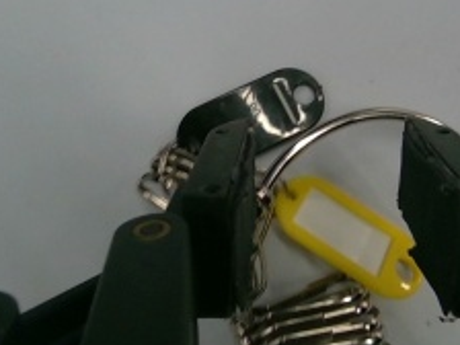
To reach the dark oval fob, does the yellow key tag need to go left or right, judging by the image?
A. right B. left
B.
With respect to the picture, does the yellow key tag head down or up to reach the dark oval fob?
A. down B. up
B.
is a 0.011 meters opening between the fingers wide enough for the yellow key tag?
A. No B. Yes
A.
